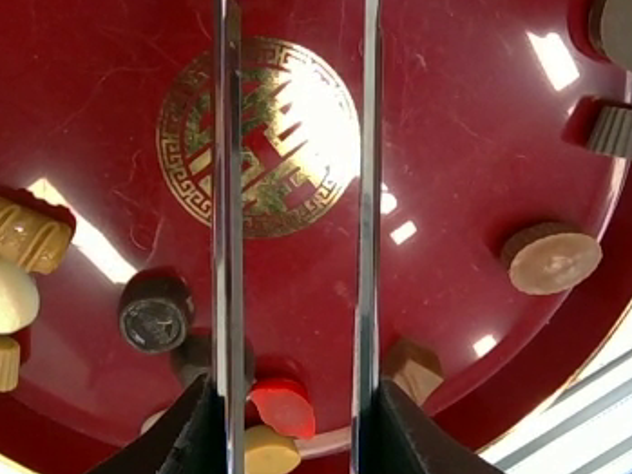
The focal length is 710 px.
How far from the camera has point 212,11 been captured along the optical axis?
23.6 cm

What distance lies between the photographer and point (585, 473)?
0.33 metres

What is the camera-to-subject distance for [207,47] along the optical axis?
0.24m

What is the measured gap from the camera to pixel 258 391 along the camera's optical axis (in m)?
0.28

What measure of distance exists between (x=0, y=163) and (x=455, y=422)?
7.95 inches

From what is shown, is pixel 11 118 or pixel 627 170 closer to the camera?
pixel 11 118

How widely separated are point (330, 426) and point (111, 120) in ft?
0.49

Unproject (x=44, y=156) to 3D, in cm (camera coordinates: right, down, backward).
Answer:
(-9.3, -2.7, -24.6)

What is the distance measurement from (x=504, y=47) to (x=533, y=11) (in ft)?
0.05

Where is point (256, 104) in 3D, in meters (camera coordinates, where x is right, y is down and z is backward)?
(-0.020, -0.045, -0.248)

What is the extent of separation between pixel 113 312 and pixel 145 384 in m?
0.03

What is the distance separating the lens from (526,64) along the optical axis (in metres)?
0.25

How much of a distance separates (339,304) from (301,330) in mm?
18

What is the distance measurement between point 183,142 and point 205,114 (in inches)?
0.48

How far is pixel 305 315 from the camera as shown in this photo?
27.8 cm

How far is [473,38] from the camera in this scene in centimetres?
24.9

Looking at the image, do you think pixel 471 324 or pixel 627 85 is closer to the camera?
pixel 627 85

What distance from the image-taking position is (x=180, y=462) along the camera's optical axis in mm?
96

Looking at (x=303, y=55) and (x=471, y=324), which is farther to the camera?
(x=471, y=324)

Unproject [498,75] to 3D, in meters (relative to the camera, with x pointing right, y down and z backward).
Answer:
(0.064, -0.056, -0.254)

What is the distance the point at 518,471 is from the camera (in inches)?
12.76
